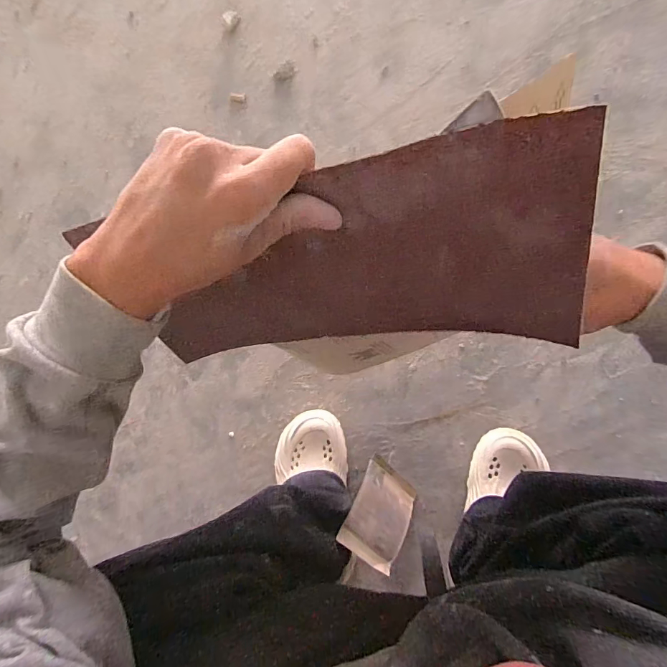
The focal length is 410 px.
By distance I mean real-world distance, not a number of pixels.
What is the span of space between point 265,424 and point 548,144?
0.618 meters

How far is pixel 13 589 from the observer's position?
0.210m

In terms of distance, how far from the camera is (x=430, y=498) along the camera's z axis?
647 mm

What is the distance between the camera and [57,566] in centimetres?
23.4

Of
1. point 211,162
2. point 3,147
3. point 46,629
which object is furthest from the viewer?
point 3,147

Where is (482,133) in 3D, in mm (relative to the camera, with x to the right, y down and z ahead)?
(59, -79, 160)

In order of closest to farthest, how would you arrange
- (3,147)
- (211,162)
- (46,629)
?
(211,162) < (46,629) < (3,147)

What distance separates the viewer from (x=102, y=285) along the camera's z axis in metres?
0.205

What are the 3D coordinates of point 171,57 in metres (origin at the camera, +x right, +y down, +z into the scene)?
(-0.285, -0.487, 0.714)

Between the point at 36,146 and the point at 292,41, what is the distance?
51.5 centimetres

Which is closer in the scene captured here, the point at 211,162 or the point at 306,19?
the point at 211,162

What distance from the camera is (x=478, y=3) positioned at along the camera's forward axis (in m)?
0.658

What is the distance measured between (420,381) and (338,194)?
499mm

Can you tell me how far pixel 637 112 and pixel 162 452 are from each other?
0.933 m

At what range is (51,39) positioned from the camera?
74.6 cm

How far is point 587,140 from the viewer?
147 millimetres

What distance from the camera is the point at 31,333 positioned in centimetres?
21.4

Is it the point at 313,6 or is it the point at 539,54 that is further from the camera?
the point at 313,6

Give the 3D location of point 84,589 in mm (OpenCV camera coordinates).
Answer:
(-141, 144, 229)

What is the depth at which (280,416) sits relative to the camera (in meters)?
0.690

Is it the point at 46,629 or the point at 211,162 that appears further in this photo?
the point at 46,629

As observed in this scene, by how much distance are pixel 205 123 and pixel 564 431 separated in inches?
30.85

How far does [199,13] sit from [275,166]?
749 mm
